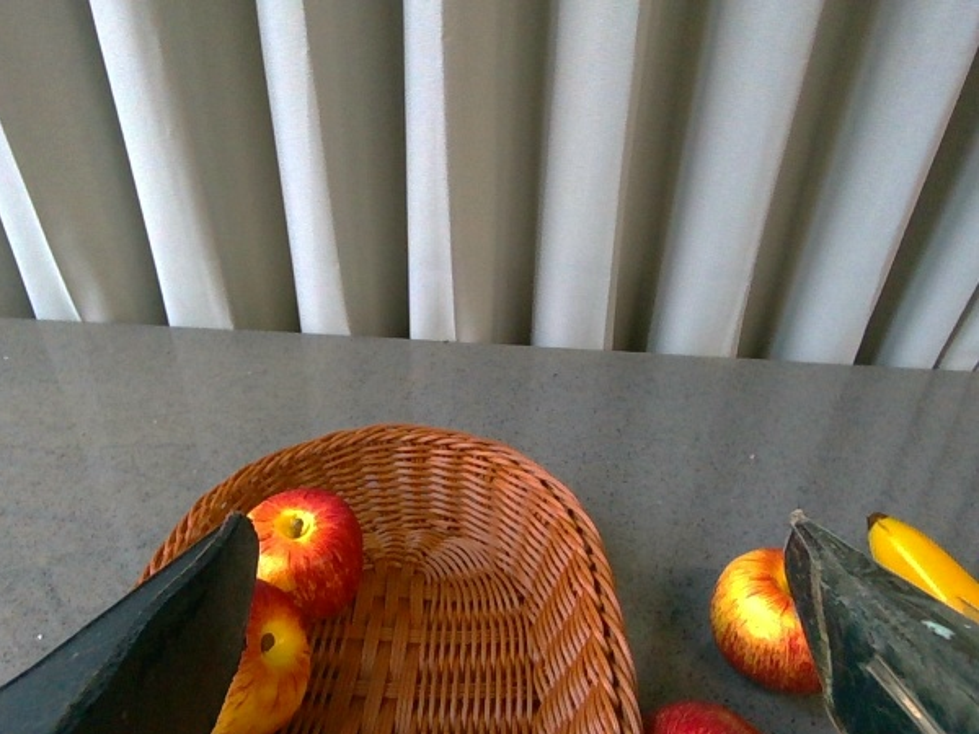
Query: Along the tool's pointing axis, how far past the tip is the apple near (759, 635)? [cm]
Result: 14.4 cm
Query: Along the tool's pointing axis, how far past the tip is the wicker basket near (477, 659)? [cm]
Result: 15.1 cm
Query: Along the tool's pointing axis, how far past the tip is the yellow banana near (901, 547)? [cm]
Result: 21.9 cm
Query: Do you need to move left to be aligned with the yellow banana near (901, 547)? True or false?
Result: false
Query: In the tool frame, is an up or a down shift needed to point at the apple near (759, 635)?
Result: down
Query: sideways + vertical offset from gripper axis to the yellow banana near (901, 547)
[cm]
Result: right by 26.5 cm, down by 20.7 cm
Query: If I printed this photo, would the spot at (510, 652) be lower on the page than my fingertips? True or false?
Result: true
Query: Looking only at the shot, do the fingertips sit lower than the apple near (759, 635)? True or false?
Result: false
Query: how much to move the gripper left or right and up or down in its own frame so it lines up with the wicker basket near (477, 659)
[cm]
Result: right by 0.3 cm, down by 22.1 cm
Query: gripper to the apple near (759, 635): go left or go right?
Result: right
